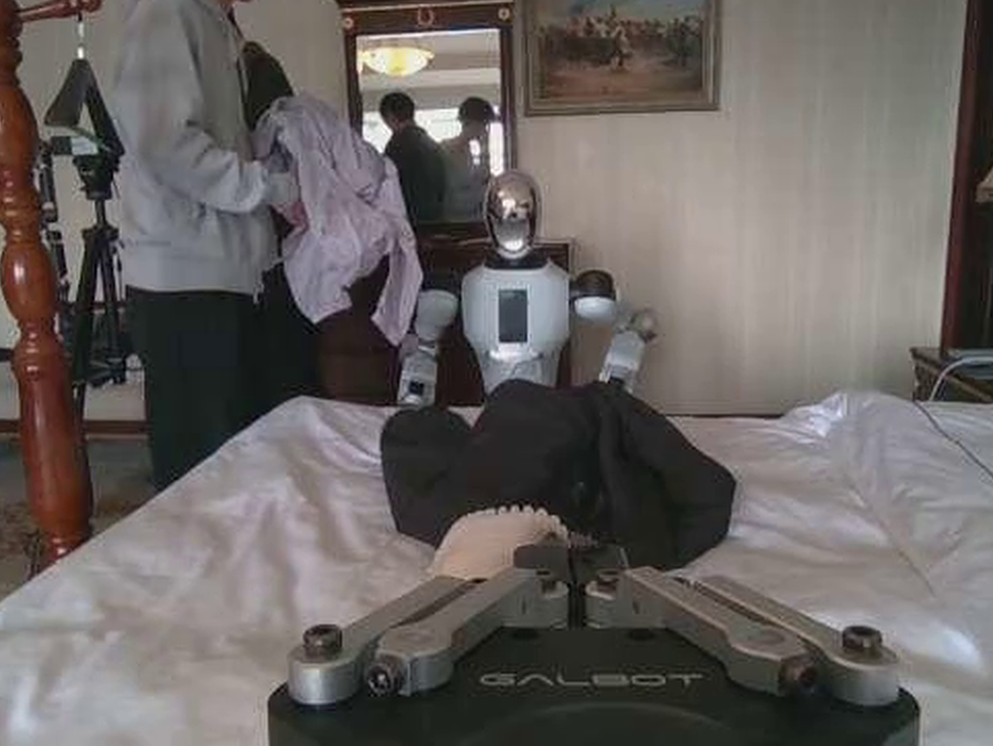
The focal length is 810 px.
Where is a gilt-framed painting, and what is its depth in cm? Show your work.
Pixel: (623, 31)
Edge pixels: (523, 37), (717, 29)
Size in pixels = sqrt((717 - 523)^2 + (37 - 29)^2) = 194 px
Real size: about 78.8 cm
Distance = focal length * real size / size in pixels = 810 * 78.8 / 194 = 329.0 cm
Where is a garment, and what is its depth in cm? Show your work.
Pixel: (586, 454)
Edge pixels: (382, 450), (735, 485)
Size in pixels = sqrt((735 - 382)^2 + (485 - 450)^2) = 355 px
Real size: about 53.7 cm
Distance = focal length * real size / size in pixels = 810 * 53.7 / 355 = 122.5 cm
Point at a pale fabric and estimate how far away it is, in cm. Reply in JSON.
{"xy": [83, 726], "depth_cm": 66.3}
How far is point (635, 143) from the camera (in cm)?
339.0
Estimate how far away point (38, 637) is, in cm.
79.2
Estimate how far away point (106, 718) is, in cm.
67.0
